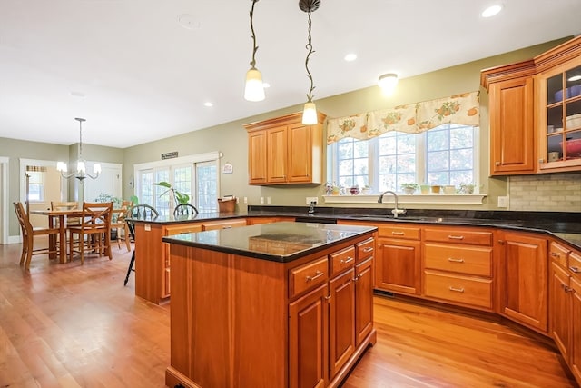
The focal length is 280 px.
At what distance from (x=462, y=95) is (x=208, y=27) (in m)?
2.74

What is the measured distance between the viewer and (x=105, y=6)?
6.98 feet

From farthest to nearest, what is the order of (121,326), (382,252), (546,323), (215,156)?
(215,156) > (382,252) > (121,326) > (546,323)

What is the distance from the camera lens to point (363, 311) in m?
1.91

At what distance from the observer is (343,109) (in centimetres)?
395

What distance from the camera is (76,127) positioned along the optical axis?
565 cm

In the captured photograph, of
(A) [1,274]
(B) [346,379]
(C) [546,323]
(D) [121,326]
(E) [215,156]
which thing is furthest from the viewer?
(E) [215,156]

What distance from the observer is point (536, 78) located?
2.45m

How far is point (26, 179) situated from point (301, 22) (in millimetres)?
8071

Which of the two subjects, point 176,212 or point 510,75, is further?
point 176,212

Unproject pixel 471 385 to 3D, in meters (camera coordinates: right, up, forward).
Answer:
(1.09, -1.15, 1.65)

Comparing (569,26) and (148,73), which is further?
(148,73)

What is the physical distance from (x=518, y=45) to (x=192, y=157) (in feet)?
18.2

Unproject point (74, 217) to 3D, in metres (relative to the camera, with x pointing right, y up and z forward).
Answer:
(-4.10, -0.45, 5.23)

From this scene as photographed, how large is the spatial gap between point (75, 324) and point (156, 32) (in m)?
2.69

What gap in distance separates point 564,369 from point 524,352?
22cm

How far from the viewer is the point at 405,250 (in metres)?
2.88

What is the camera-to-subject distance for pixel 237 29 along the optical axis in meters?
2.45

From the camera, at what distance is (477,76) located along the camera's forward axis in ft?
9.86

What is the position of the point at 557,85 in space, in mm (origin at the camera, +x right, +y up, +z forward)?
(2266, 916, 2334)

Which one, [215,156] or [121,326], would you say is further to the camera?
[215,156]

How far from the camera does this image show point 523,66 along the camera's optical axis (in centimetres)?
249

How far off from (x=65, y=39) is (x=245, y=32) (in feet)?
5.49
